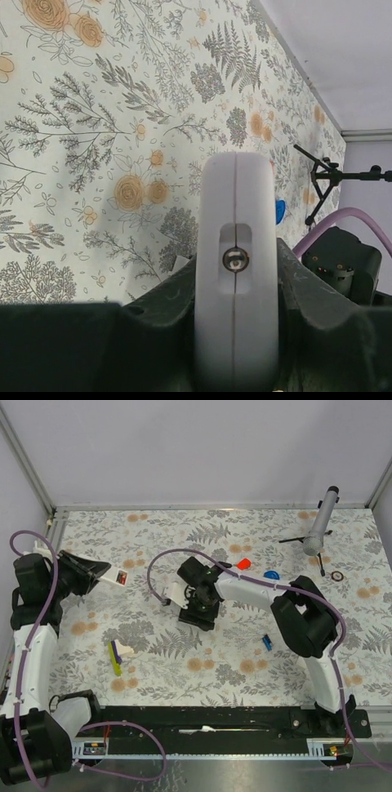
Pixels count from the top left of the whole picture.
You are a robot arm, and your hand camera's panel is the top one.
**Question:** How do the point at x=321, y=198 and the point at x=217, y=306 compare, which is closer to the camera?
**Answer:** the point at x=217, y=306

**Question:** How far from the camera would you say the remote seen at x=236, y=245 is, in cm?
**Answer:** 7.9 cm

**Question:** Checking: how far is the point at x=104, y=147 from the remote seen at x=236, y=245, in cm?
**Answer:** 31.0 cm

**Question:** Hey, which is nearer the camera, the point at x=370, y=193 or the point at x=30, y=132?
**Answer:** the point at x=30, y=132

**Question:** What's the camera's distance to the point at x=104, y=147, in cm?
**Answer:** 36.7 cm

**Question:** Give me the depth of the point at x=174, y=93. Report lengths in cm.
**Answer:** 44.0 cm

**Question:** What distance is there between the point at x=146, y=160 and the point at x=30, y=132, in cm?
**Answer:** 12.6 cm

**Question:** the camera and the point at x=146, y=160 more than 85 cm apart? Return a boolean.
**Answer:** false

